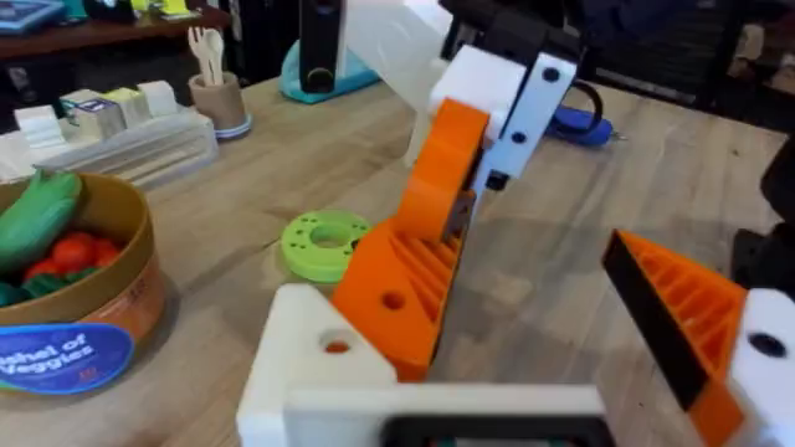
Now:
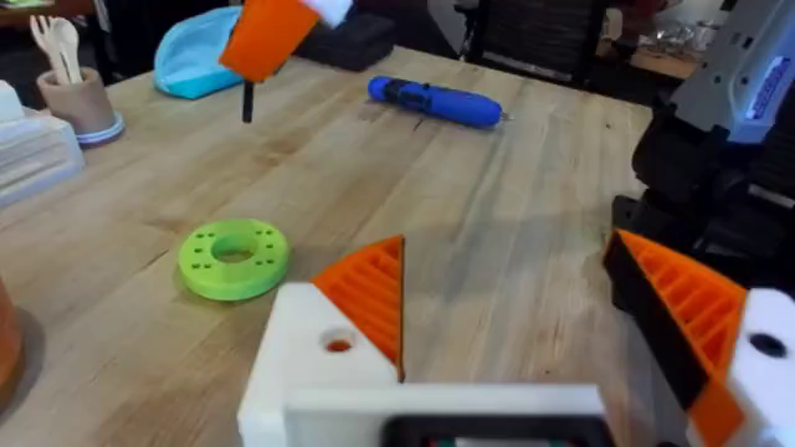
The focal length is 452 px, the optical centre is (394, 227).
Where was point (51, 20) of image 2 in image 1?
[204, 31]
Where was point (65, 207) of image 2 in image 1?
[201, 191]
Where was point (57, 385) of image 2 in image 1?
[186, 340]
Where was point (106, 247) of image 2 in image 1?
[231, 229]
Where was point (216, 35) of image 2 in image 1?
hidden
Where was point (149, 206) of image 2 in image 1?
[269, 196]
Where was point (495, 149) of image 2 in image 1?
[602, 169]
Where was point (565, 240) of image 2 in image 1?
hidden
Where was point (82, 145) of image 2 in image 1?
[219, 139]
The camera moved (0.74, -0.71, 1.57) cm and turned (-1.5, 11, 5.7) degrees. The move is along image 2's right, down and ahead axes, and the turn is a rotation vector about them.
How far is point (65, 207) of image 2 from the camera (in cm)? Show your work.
Same point in image 1: (201, 191)
Lens distortion: small
Corrected for the turn = (201, 191) rotated by (1.5, -11, -5.7) degrees = (84, 201)
Shift in x = 84 − 65 = 19 px
Pixels from centre = 84 − 394 = -310 px
Depth = (focal length × move right − pixels from centre × move ahead) ÷ shift = (452 × 0.74 − (-310) × 1.57) ÷ 19 = (334.48 − (-486.7)) ÷ 19 = 821.18 ÷ 19 = 43.2 cm
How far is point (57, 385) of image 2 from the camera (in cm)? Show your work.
Same point in image 1: (186, 340)
Lens distortion: small
Corrected for the turn = (186, 340) rotated by (1.5, -11, -5.7) degrees = (85, 367)
Shift in x = 85 − 57 = 28 px
Pixels from centre = 85 − 394 = -309 px
Depth = (focal length × move right − pixels from centre × move ahead) ÷ shift = (452 × 0.74 − (-309) × 1.57) ÷ 28 = (334.48 − (-485.13)) ÷ 28 = 819.61 ÷ 28 = 29.3 cm
